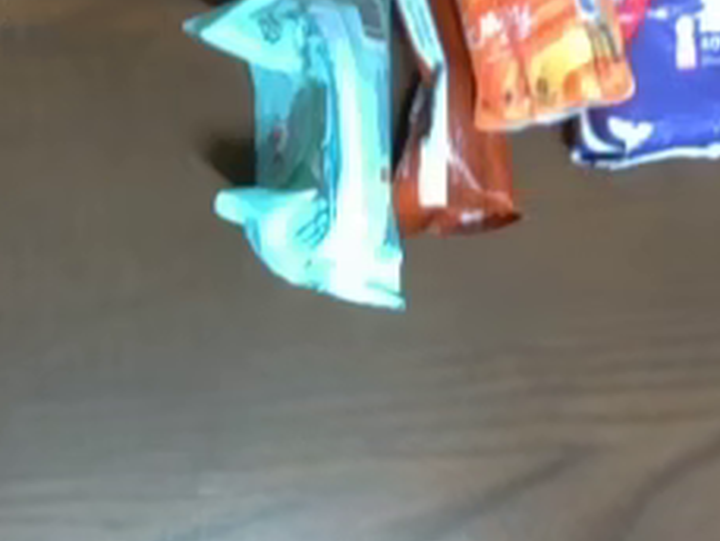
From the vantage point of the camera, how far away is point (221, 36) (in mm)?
341

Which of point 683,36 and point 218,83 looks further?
point 218,83

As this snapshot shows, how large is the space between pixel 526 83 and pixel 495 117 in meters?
0.019

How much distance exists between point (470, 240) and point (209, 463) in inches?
5.08

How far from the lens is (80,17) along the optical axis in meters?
0.369

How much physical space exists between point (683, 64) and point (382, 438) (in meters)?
0.168

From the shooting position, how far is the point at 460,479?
1.283 ft

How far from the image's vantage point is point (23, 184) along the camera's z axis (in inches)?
14.30

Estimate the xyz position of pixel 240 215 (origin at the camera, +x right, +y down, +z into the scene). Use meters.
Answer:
(-0.041, -0.018, 0.341)

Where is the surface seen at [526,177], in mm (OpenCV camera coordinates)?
(62, -35, 399)

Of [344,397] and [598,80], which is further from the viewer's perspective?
[344,397]

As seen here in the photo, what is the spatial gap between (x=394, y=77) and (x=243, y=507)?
16.8 cm

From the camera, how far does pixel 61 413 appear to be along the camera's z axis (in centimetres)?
36.4

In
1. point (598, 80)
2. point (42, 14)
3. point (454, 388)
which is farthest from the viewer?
point (454, 388)

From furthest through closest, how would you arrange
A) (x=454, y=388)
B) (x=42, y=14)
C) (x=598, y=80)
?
1. (x=454, y=388)
2. (x=42, y=14)
3. (x=598, y=80)

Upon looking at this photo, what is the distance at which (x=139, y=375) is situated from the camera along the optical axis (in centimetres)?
36.9

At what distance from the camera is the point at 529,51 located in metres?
0.337

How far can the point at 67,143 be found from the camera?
367 millimetres

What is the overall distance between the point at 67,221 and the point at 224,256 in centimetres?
5.9

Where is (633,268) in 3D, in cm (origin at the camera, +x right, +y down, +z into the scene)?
(10.4, 0.0, 40.6)

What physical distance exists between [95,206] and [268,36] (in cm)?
8.9

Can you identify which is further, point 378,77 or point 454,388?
point 454,388

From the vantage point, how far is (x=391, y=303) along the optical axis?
0.372 m
